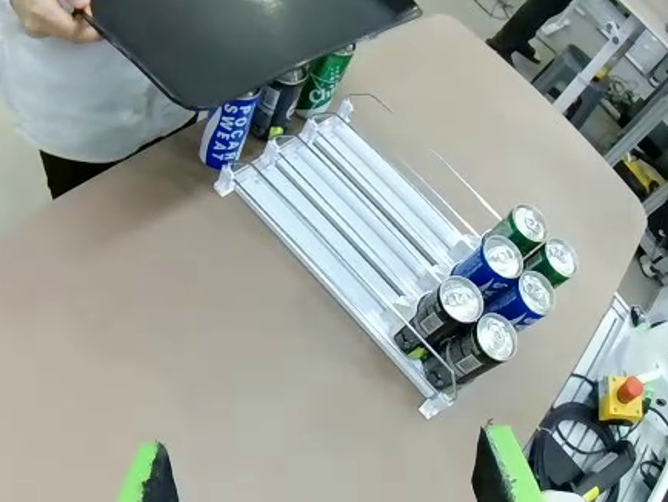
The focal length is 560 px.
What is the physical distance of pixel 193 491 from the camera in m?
0.49

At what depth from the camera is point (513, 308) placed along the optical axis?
584 millimetres

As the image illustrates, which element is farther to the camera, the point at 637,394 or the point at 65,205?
the point at 637,394

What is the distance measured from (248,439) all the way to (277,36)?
420 mm

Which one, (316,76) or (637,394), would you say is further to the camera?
(637,394)

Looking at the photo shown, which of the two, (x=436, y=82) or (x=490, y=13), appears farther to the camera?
(x=490, y=13)

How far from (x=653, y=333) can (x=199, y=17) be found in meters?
0.93

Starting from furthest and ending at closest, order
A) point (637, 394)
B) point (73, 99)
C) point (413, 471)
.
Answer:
1. point (637, 394)
2. point (73, 99)
3. point (413, 471)

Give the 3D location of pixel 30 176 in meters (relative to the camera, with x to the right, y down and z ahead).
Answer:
(-0.932, -0.246, 1.541)

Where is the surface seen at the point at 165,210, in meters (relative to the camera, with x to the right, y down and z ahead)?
(-0.195, -0.049, 0.629)

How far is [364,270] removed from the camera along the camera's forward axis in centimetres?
68.0

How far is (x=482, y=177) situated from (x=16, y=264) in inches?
26.37

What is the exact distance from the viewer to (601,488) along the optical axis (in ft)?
2.54

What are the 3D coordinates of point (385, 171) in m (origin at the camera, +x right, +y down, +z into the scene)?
(0.073, -0.111, 0.775)

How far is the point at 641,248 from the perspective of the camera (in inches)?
94.82

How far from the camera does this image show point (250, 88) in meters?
0.51

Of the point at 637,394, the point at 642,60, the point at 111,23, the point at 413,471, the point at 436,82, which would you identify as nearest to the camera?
the point at 111,23

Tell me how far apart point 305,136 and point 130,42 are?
313 millimetres

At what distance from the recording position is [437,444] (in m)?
0.61

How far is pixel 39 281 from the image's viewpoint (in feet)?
1.75

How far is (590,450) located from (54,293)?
2.837 ft

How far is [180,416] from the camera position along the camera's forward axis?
1.722ft

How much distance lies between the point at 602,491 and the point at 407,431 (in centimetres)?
43.2
